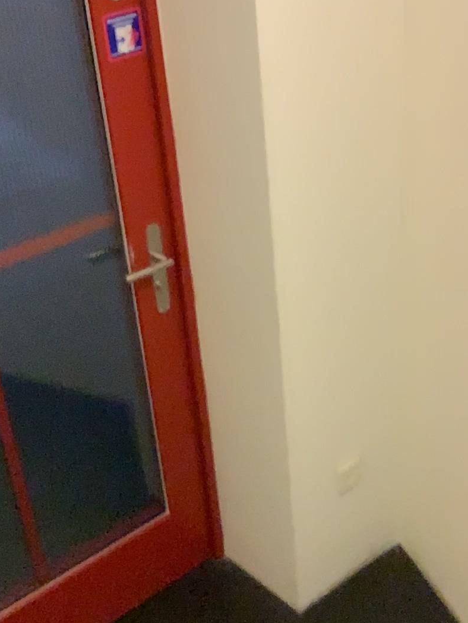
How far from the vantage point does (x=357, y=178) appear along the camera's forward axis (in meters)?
2.08

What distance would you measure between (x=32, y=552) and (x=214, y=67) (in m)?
1.58

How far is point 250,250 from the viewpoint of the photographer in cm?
204

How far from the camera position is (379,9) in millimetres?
1916

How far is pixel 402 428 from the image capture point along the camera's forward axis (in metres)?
2.52

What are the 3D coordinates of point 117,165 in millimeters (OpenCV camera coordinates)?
(-255, -319, 2103)

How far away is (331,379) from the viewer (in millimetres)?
2271

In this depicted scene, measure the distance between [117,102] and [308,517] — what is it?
1.12 m

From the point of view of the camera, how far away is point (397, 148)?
83.4 inches

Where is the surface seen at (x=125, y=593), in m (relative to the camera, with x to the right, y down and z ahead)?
(-0.29, 0.76, 2.57)

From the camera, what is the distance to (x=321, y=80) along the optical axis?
1.93 meters

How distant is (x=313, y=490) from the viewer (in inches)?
93.6

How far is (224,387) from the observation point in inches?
94.2

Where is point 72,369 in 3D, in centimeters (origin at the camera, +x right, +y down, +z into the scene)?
(-60, 22, 356)
